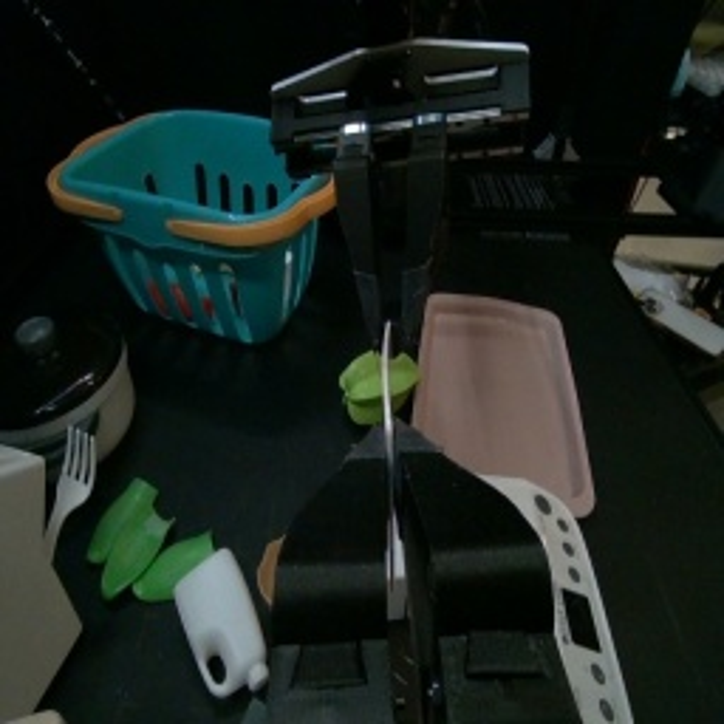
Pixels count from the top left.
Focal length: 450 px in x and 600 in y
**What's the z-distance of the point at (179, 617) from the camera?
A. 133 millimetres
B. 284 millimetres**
B

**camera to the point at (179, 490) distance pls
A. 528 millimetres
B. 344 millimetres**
B

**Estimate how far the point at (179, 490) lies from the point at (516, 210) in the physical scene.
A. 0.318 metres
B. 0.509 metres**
B

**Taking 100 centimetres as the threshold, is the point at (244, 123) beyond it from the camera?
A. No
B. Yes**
A

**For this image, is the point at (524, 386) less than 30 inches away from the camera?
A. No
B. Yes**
B

